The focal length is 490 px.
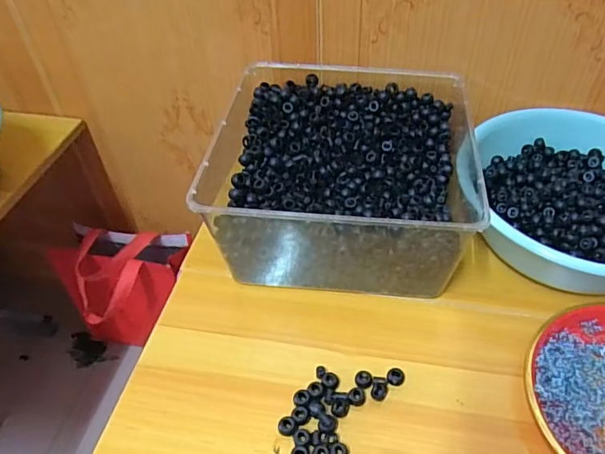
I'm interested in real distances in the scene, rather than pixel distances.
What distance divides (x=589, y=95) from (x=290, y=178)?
406 millimetres

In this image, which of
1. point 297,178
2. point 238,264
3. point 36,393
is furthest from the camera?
point 36,393

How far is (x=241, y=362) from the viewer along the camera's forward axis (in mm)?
522

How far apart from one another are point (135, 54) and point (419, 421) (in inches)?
23.85

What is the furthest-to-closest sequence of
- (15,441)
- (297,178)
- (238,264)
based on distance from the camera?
(15,441), (297,178), (238,264)

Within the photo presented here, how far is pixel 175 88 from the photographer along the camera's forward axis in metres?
0.75

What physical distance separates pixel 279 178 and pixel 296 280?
13.0 cm

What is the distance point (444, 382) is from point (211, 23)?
0.53 metres

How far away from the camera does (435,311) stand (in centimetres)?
56.2

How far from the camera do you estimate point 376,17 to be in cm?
60.7

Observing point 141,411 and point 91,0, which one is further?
point 91,0

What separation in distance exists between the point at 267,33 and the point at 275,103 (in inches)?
3.80

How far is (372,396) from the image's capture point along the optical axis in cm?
48.7

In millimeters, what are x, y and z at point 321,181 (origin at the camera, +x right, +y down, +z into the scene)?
(24, -57, 618)

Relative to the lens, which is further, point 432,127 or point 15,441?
point 15,441

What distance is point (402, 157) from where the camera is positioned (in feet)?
2.07

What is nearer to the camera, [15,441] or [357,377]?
[357,377]

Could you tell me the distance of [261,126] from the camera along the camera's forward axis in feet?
2.06

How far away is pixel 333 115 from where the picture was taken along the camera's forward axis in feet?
2.09

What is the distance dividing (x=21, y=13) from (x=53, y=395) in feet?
2.43

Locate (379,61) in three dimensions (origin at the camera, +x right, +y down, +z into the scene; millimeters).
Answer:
(102, -218, 645)

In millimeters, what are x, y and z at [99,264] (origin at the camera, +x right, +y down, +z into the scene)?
(-340, 62, 864)

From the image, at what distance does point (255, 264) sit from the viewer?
555 millimetres
